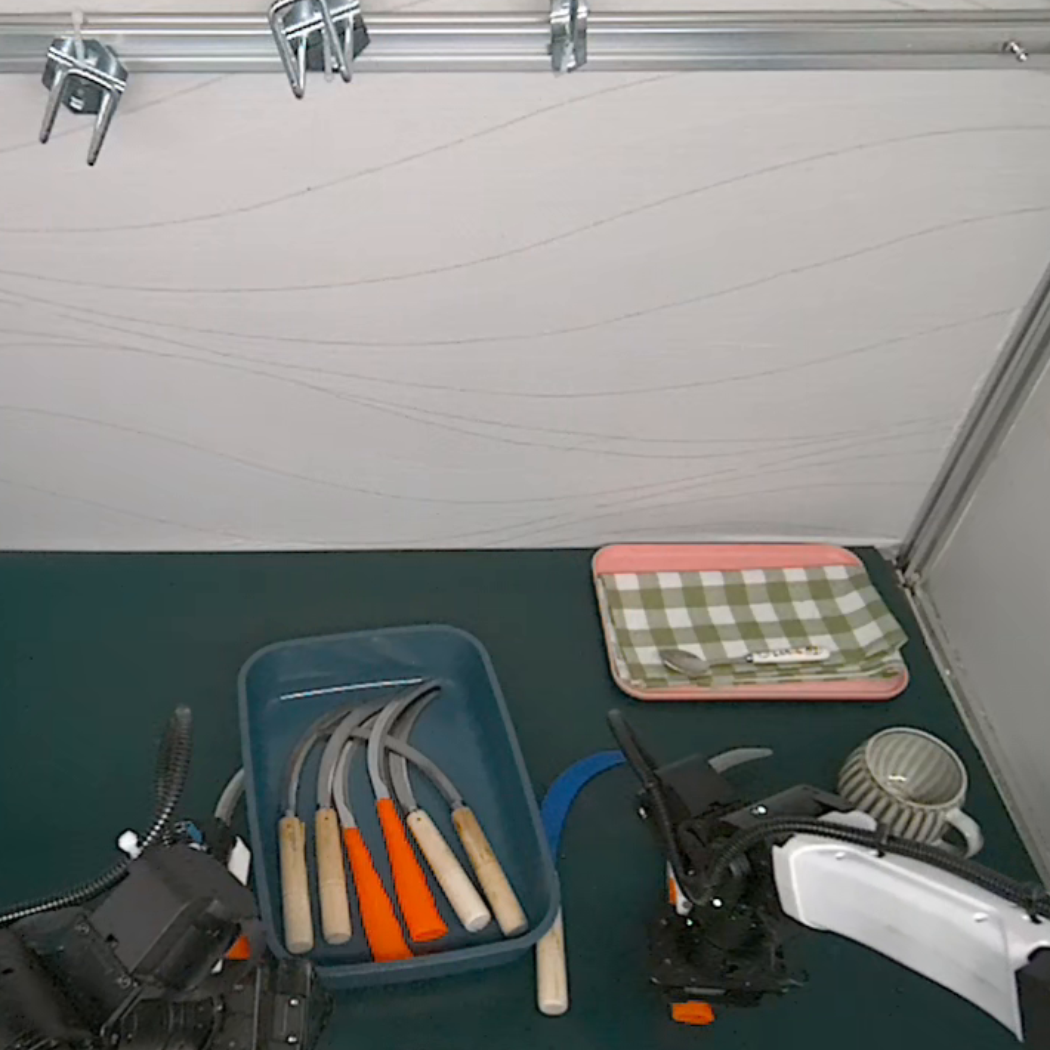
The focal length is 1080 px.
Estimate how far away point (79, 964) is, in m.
0.535
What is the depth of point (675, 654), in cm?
113.7
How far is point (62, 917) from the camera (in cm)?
54.7
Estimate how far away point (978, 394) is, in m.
1.109
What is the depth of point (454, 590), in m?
1.189
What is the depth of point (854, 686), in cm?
111.7
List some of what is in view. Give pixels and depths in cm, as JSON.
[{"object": "metal U-bolt hook", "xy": [315, 30], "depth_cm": 78.1}, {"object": "metal clamp hook", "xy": [82, 71], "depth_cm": 81.2}, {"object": "striped ceramic mug", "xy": [922, 774], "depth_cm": 102.5}, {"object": "small metal ring hook", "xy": [571, 40], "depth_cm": 79.1}]
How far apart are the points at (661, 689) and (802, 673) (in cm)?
15.4
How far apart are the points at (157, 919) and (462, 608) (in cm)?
71.7
